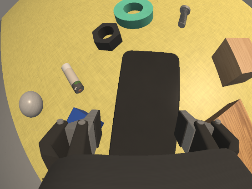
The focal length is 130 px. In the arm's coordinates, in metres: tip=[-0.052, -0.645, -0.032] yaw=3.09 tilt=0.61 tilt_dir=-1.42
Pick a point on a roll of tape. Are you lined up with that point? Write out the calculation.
Roll of tape: pixel (134, 18)
Spot straight below the gripper: (141, 125)
Error right in the picture: about -0.006 m
Error up in the picture: about 0.150 m
Picture right, in the arm's axes = (cos(yaw), sin(yaw)) = (cos(3.09), sin(3.09)) = (-0.999, 0.052)
Picture up, in the arm's axes = (-sin(yaw), cos(yaw)) = (-0.052, -0.999)
Move = error right * picture right + error up * picture up = -0.006 * (-0.999, 0.052) + 0.150 * (-0.052, -0.999) = (-0.002, -0.150) m
New position = tip + move = (-0.052, -0.645) + (-0.002, -0.150) = (-0.054, -0.795) m
Length of the move = sqrt((-0.002)^2 + (-0.150)^2) = 0.150 m
Lined up (within 0.02 m)? 0.150 >= 0.02, so no
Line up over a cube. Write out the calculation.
Cube: pixel (236, 61)
Spot straight below the gripper: (141, 125)
Error right in the picture: about 0.112 m
Error up in the picture: about 0.061 m
Picture right, in the arm's axes = (cos(yaw), sin(yaw)) = (cos(3.09), sin(3.09)) = (-0.999, 0.052)
Picture up, in the arm's axes = (-sin(yaw), cos(yaw)) = (-0.052, -0.999)
Move = error right * picture right + error up * picture up = 0.112 * (-0.999, 0.052) + 0.061 * (-0.052, -0.999) = (-0.115, -0.055) m
New position = tip + move = (-0.052, -0.645) + (-0.115, -0.055) = (-0.167, -0.700) m
Length of the move = sqrt((-0.115)^2 + (-0.055)^2) = 0.127 m
Lined up already (within 0.02 m)? 0.127 >= 0.02, so no
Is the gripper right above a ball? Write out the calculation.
Ball: pixel (31, 104)
Spot straight below the gripper: (141, 125)
Error right in the picture: about -0.145 m
Error up in the picture: about 0.020 m
Picture right, in the arm's axes = (cos(yaw), sin(yaw)) = (cos(3.09), sin(3.09)) = (-0.999, 0.052)
Picture up, in the arm's axes = (-sin(yaw), cos(yaw)) = (-0.052, -0.999)
Move = error right * picture right + error up * picture up = -0.145 * (-0.999, 0.052) + 0.020 * (-0.052, -0.999) = (0.144, -0.028) m
New position = tip + move = (-0.052, -0.645) + (0.144, -0.028) = (0.092, -0.673) m
Length of the move = sqrt(0.144^2 + (-0.028)^2) = 0.147 m
Lined up (within 0.02 m)? 0.147 >= 0.02, so no
